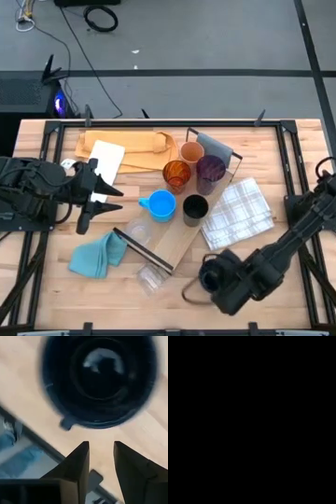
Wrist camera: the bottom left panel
Camera-to-point x=4, y=396 range?
Options: 6.2 inches | 9.8 inches | 4.0 inches
9.8 inches
Next: point x=131, y=446 or point x=75, y=459, which is closer to the camera?
Options: point x=131, y=446 | point x=75, y=459
point x=75, y=459
So is point x=13, y=404 further from the camera than 6 inches, would you say?
Options: Yes | No
Yes
